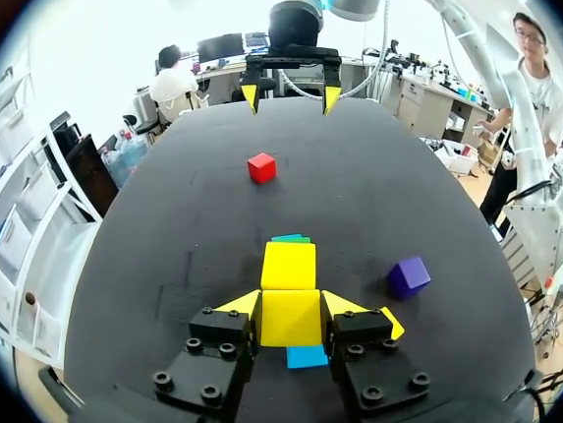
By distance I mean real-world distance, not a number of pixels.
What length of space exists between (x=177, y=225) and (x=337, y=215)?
216mm

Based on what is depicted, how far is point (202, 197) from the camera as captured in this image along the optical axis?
296 mm

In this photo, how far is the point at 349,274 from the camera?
202 mm

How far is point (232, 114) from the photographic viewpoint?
53.6 cm

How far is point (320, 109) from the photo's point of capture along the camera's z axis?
1.711 feet

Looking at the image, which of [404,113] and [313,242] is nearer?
[313,242]

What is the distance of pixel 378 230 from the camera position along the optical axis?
0.781 feet

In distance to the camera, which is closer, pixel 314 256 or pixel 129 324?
pixel 314 256

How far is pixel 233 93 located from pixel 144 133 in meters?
1.073

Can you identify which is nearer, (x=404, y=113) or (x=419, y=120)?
(x=419, y=120)

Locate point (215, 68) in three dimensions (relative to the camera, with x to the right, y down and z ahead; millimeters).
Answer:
(-782, -1659, 1899)

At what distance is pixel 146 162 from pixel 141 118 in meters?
2.628

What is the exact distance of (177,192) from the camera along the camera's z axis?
12.22 inches

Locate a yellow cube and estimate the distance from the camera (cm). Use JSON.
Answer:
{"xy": [290, 317], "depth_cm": 9.2}

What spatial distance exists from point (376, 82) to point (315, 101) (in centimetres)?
216.0

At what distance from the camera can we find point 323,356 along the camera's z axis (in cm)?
12.4

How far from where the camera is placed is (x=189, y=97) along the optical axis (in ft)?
5.205

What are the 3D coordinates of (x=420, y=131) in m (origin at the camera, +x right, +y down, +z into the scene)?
(1.286, -0.762, 1.516)
